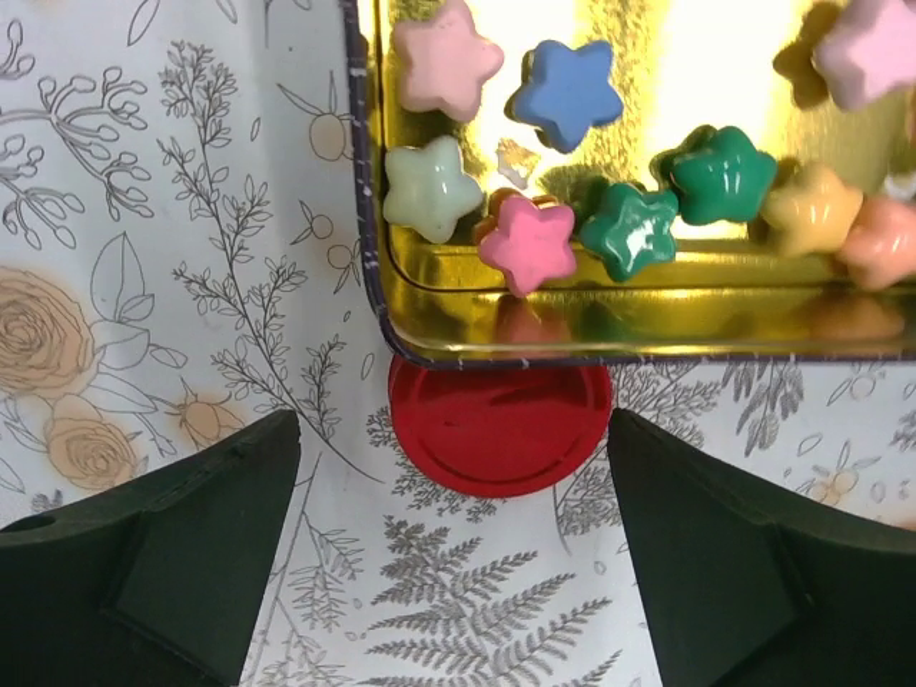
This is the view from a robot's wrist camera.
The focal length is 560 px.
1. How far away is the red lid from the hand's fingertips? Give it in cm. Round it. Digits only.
2
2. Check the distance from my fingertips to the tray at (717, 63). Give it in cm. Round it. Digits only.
11
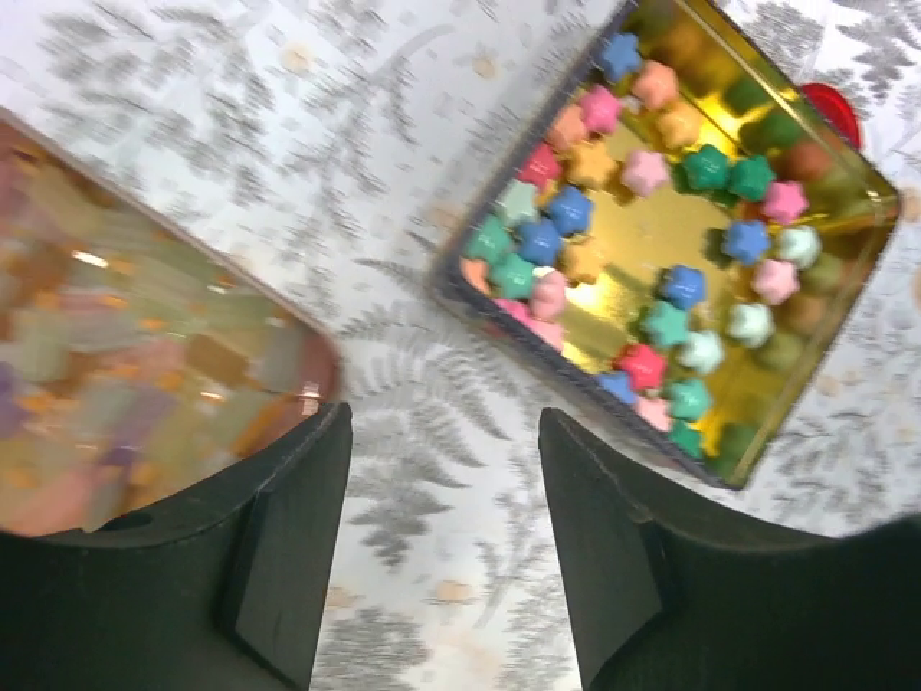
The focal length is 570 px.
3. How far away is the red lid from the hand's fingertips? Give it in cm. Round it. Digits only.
32
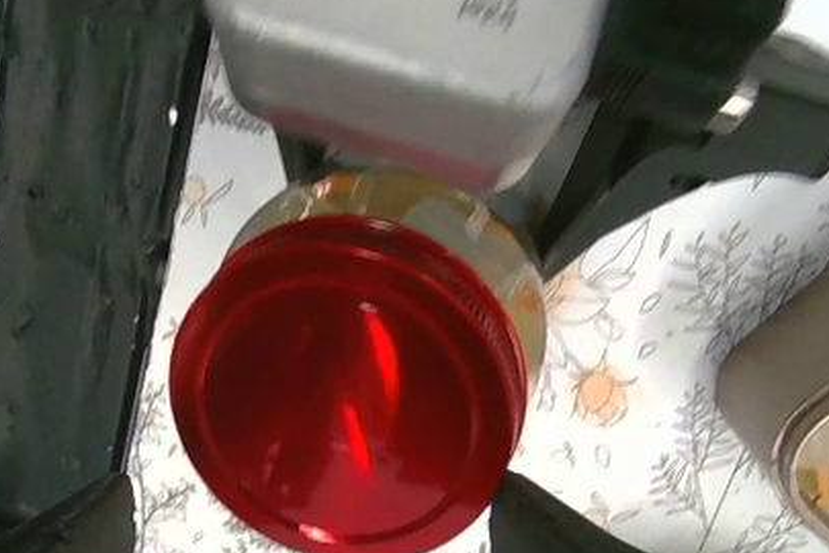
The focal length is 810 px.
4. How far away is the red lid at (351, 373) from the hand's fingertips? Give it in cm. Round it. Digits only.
3
